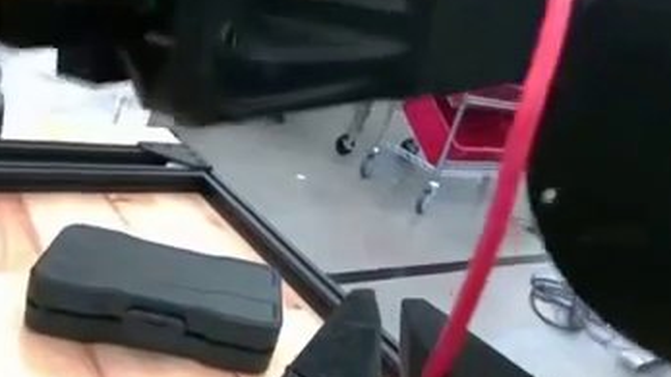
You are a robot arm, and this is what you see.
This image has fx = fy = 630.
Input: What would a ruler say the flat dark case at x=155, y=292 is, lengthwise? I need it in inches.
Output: 6.1 inches
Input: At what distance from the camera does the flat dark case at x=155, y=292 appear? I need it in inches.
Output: 15.4 inches
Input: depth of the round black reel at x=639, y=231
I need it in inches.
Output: 3.7 inches
